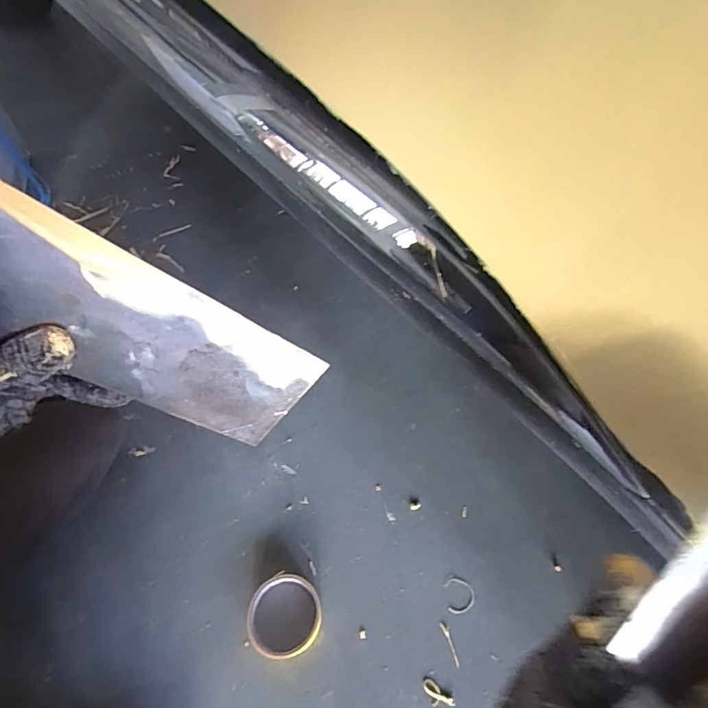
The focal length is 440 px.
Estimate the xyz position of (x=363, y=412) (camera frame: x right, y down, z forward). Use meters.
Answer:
(0.015, 0.094, 0.713)

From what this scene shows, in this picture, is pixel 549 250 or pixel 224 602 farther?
pixel 224 602

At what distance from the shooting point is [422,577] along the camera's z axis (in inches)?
22.80

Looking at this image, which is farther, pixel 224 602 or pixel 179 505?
pixel 179 505

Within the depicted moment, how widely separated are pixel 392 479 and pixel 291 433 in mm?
167

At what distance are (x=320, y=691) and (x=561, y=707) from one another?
45.3cm

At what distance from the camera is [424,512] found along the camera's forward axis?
0.62m

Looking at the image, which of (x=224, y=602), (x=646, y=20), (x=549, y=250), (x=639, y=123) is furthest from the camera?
(x=224, y=602)

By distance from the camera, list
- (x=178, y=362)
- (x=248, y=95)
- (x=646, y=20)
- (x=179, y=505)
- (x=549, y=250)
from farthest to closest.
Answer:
1. (x=179, y=505)
2. (x=549, y=250)
3. (x=248, y=95)
4. (x=646, y=20)
5. (x=178, y=362)

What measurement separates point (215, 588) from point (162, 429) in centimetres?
24.0

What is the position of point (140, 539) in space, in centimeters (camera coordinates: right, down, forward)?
(-28.5, 24.7, 59.3)

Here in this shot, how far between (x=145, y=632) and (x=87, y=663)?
0.216 feet

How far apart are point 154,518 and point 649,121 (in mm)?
713

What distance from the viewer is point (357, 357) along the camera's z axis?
30.05 inches

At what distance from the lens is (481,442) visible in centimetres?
68.5

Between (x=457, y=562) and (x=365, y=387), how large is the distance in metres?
0.29

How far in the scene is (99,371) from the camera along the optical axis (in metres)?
0.27

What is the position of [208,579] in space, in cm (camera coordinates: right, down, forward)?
(-18.8, 29.0, 57.2)

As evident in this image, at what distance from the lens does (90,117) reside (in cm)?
113.4

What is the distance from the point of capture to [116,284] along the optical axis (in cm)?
24.0

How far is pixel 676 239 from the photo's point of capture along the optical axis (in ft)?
1.44

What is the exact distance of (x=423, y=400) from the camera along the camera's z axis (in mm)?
729

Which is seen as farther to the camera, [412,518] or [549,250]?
[412,518]
